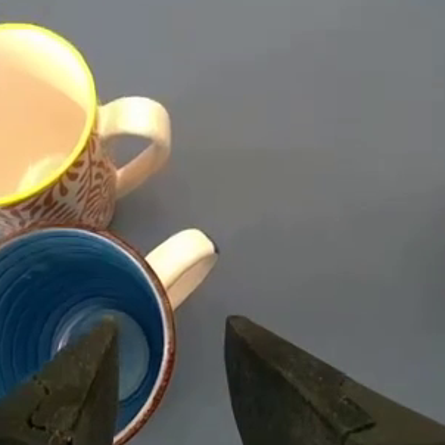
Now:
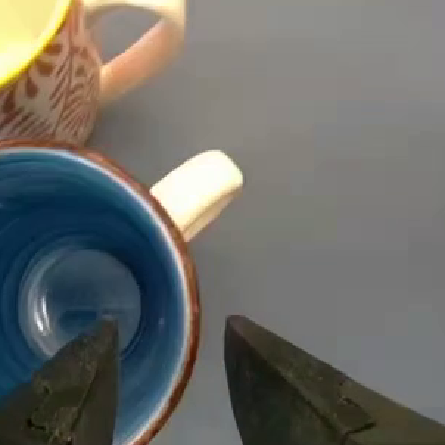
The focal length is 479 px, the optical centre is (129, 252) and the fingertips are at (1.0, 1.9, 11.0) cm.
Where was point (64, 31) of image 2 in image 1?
[86, 150]
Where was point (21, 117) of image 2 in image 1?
[56, 207]
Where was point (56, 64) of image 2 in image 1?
[80, 173]
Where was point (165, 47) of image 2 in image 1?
[156, 159]
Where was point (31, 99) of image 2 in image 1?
[63, 196]
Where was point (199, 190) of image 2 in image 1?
[178, 255]
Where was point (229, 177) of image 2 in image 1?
[202, 245]
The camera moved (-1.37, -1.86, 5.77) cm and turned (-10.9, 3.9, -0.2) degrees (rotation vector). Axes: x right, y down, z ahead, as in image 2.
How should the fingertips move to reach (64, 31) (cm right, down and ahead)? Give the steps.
Same point in image 1: (86, 150)
Lens distortion: small, but the shift is too small to rely on once the turn is undone
Estimated depth ≈ 12.4 cm
Right of the camera = (x − centre x) × depth ÷ focal length = (64 − 129) × 12.4 ÷ 479 = -1.7 cm
Down from the camera = (y − centre y) × depth ÷ focal length = (31 − 252) × 12.4 ÷ 479 = -5.7 cm
From the fingertips = (right, down, depth) − fingertips = (-1.7, -5.7, 12.4) − (1.0, 1.9, 11.0) = (-2.7, -7.6, 1.4) cm
Would the fingertips close on that exact spot? no
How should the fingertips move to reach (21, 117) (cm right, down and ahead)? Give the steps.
Same point in image 1: (56, 207)
Lens distortion: small
With the camera's turn undone = (56, 207) rotated by (10.9, -3.9, 0.2) degrees = (19, 111)
Parallax in y = 111 − 117 = -6 px, too small to triangulate
Estimated depth ≈ 14.1 cm
Right of the camera = (x − centre x) × depth ÷ focal length = (21 − 129) × 14.1 ÷ 479 = -3.2 cm
Down from the camera = (y − centre y) × depth ÷ focal length = (117 − 252) × 14.1 ÷ 479 = -4.0 cm
From the fingertips = (right, down, depth) − fingertips = (-3.2, -4.0, 14.1) − (1.0, 1.9, 11.0) = (-4.2, -5.9, 3.1) cm
Would the fingertips close on that exact spot? no
